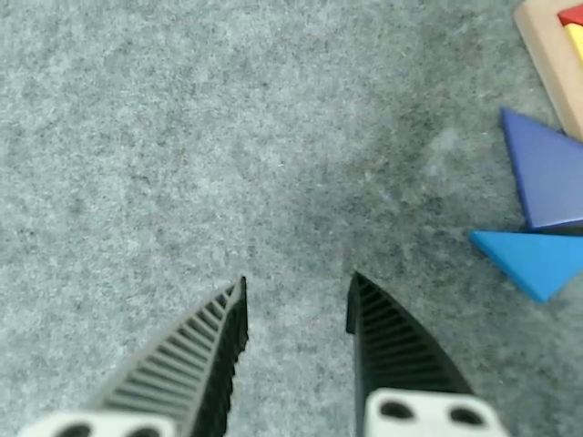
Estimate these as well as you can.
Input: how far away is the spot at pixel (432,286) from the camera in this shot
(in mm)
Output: 145
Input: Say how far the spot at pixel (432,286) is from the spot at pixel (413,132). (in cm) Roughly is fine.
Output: 5
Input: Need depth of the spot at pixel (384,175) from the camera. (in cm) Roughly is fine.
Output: 15
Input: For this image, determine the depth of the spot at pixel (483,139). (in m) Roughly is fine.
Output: 0.14
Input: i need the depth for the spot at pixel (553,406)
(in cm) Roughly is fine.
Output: 14
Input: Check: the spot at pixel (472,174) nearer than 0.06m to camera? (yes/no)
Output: No.
